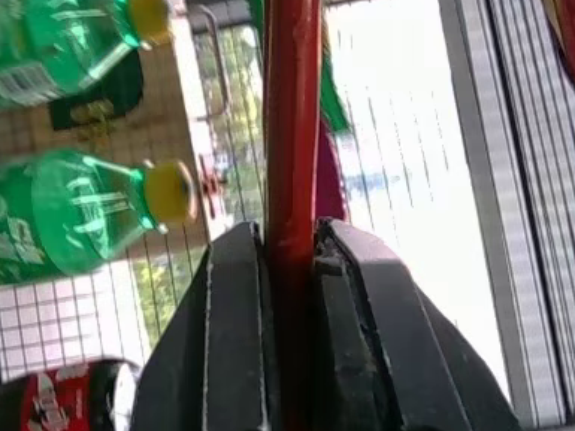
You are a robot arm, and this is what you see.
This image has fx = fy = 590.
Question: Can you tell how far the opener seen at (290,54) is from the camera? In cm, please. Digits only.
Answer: 7.9

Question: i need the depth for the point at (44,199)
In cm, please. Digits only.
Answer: 25.0

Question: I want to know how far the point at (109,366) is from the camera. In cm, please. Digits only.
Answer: 28.6

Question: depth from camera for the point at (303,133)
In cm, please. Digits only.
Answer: 8.0

